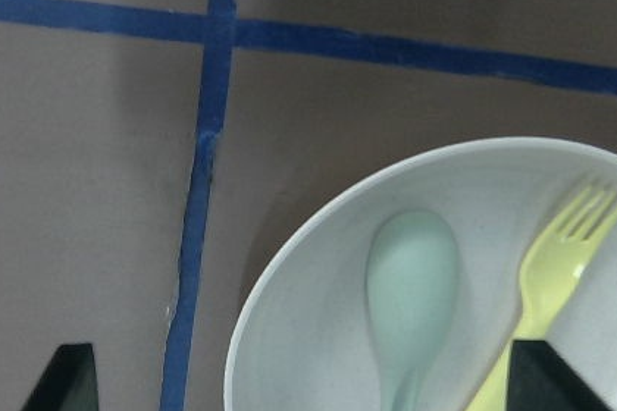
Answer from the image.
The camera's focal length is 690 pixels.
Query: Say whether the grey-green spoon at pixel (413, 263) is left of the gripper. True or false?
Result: False
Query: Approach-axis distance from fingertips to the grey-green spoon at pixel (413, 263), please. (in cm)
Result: Around 9.6 cm
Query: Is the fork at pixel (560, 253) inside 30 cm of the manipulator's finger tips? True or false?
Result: True
